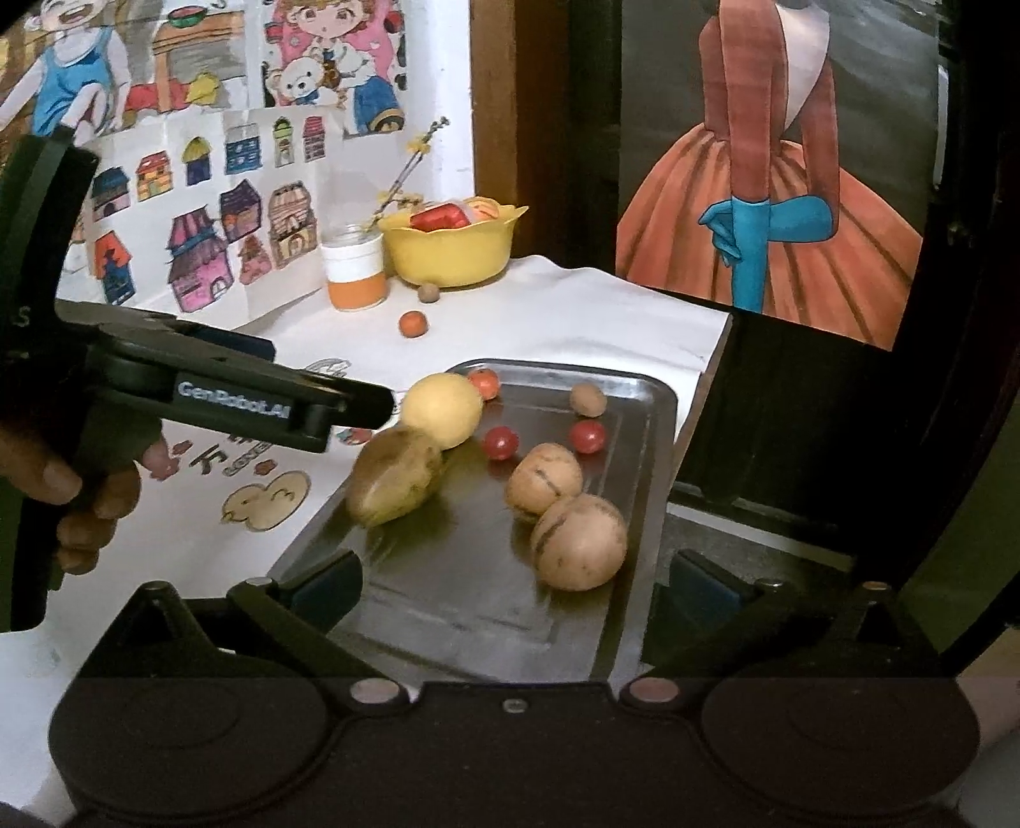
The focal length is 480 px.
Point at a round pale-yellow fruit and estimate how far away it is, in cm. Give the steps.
Pixel: (445, 407)
Endpoints: (409, 388), (477, 427)
Apparent span = √((477 - 409)² + (427 - 388)²) = 78 px
True span ≈ 5.6 cm
Distance = focal length × true span / apparent span = 480 × 5.6 / 78 = 34.5 cm
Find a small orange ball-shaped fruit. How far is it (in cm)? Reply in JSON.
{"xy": [412, 323], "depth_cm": 50.8}
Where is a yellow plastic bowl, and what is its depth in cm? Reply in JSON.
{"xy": [454, 255], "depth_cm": 57.8}
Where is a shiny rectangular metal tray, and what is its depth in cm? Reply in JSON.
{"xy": [632, 407], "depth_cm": 38.4}
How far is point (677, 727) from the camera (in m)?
0.048
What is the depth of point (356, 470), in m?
0.279
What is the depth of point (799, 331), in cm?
79.0
